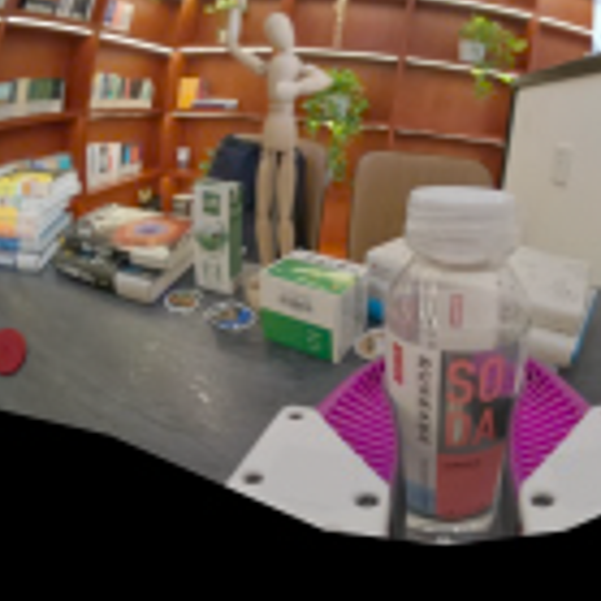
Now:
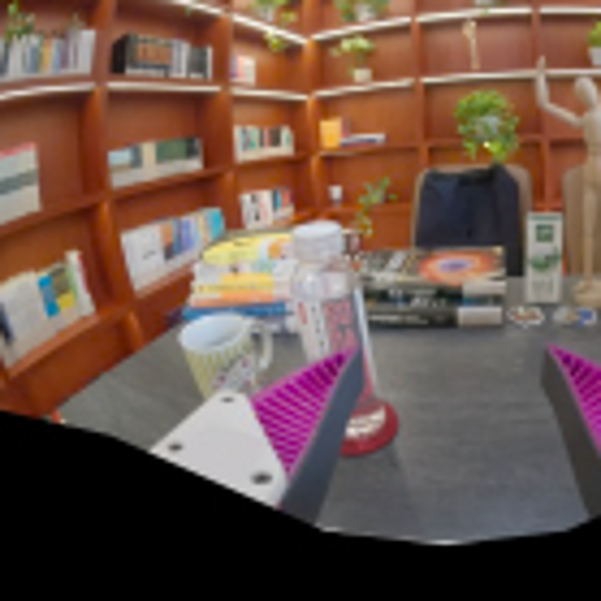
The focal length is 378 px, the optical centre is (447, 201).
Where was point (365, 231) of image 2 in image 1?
hidden
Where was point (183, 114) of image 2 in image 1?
[59, 55]
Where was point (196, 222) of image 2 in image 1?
[48, 166]
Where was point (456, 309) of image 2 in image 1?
[116, 274]
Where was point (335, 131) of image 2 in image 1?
[191, 91]
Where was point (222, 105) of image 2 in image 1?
[90, 49]
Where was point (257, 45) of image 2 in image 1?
out of view
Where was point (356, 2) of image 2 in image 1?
out of view
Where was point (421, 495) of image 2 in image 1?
out of view
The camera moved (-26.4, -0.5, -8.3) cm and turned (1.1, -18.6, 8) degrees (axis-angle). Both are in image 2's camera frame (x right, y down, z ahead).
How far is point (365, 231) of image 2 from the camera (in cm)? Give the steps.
Match in image 1: hidden, so can't triangulate
Estimated depth ≈ 261.1 cm
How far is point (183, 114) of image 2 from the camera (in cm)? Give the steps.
Match in image 1: (59, 55)
Lens distortion: too large to triangulate
Estimated depth ≈ 156.7 cm
